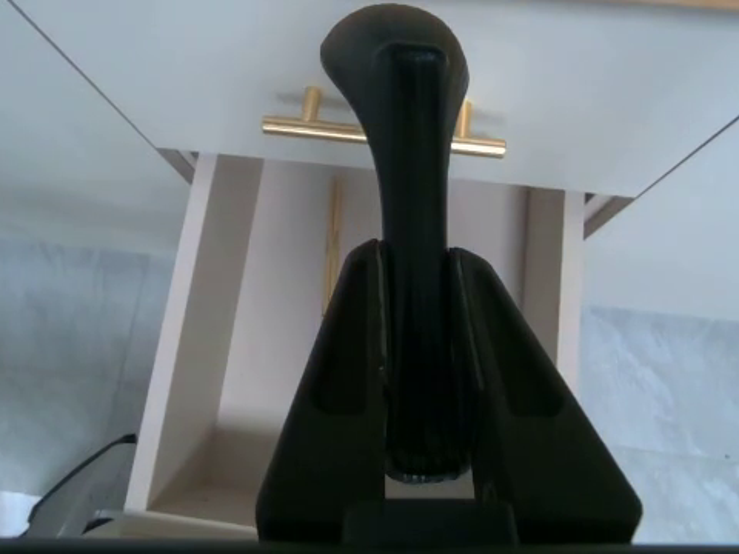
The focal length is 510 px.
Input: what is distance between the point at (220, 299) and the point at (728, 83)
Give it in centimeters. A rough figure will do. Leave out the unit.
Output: 44
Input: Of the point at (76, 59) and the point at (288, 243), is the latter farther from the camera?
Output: Yes.
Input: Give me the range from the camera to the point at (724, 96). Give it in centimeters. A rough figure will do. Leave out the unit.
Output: 27
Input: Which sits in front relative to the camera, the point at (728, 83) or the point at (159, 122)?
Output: point at (728, 83)
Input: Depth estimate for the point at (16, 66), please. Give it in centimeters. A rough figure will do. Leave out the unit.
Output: 32
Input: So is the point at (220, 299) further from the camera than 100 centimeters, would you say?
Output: No.
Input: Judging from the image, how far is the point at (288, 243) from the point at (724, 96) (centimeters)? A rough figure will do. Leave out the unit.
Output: 43
